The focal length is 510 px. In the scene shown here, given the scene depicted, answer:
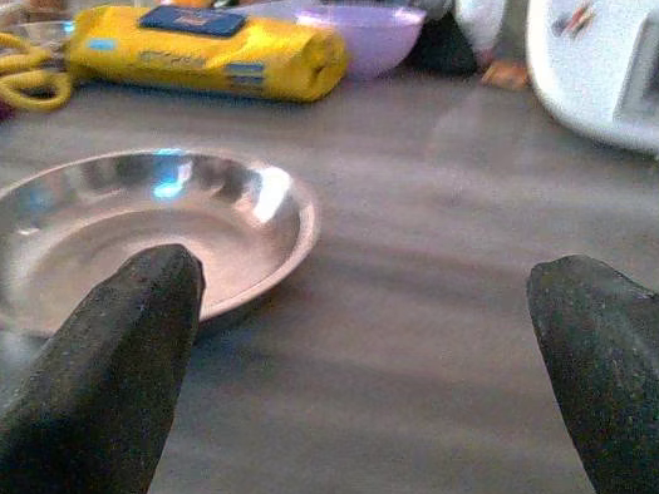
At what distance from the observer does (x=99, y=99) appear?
1.449 ft

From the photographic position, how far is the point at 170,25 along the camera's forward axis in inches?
17.52

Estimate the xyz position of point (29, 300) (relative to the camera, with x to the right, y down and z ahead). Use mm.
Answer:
(-123, 22, 203)

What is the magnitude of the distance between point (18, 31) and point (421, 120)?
469mm

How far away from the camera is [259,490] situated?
0.15m

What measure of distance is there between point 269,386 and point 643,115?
33.8 cm

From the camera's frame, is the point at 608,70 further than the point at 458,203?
Yes

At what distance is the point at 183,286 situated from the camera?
8.9 cm

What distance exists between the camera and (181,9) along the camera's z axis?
48.0cm

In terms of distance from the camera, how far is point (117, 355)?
64 millimetres

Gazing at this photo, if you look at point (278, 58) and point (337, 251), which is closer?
point (337, 251)

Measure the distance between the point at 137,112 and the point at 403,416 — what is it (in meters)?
0.35

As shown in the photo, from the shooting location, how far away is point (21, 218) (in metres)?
0.23

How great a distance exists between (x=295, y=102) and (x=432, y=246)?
24.2cm

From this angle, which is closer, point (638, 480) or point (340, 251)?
point (638, 480)

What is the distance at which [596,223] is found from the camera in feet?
1.00

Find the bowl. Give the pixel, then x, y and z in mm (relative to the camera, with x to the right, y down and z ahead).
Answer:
[123,230], at (-103, -8, 251)

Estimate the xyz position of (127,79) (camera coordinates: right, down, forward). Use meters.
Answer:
(-0.185, -0.153, 0.457)
